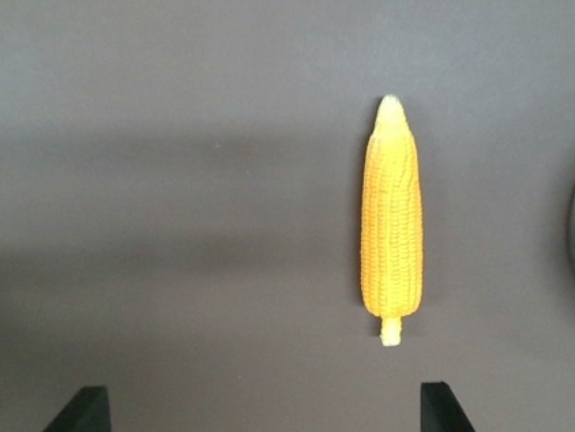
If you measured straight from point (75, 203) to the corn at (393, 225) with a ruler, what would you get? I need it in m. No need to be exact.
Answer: 0.27
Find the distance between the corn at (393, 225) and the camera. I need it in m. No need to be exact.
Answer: 0.40
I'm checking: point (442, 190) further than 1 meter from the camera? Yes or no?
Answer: no
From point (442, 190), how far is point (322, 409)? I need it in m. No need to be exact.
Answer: 0.23
